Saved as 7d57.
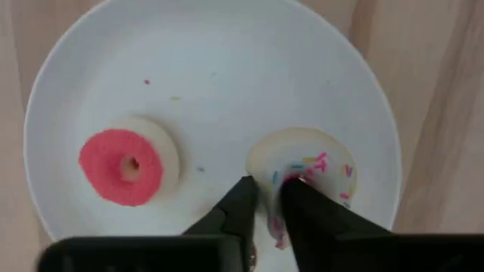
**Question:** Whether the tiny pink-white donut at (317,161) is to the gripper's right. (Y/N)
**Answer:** Y.

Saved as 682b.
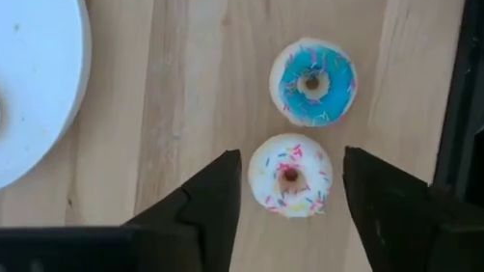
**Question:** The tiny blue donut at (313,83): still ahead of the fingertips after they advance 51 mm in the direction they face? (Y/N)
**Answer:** Y.

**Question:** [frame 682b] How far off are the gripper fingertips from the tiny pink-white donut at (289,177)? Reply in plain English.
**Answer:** About 86 mm from the tiny pink-white donut at (289,177).

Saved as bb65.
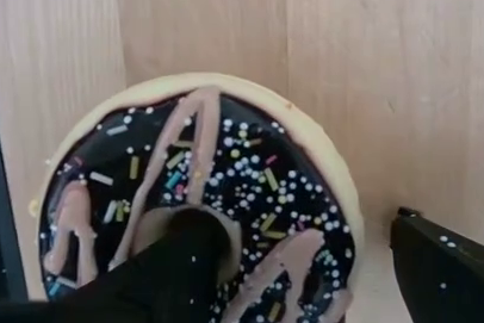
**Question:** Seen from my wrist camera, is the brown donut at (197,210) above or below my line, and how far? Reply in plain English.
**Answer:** Shift 16 mm up to line up.

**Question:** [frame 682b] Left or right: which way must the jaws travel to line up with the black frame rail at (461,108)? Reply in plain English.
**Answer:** For the black frame rail at (461,108), it's right.

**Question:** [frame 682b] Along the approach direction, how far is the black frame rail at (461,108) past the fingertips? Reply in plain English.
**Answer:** Something like 86 mm.

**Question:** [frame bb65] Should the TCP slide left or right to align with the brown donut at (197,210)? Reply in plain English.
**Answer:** I'd say left.

